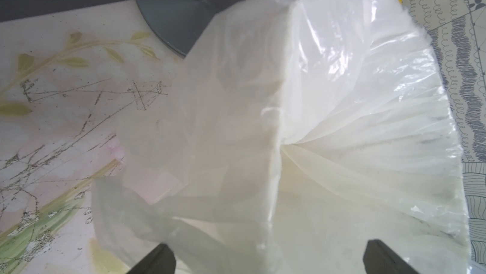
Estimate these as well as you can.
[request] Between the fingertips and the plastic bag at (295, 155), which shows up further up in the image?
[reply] the plastic bag at (295, 155)
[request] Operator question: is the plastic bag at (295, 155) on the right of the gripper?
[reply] yes
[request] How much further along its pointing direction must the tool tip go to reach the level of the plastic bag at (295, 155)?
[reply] 0.183 metres
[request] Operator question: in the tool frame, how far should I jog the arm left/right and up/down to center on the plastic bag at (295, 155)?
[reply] right: 0.035 metres, then down: 0.062 metres
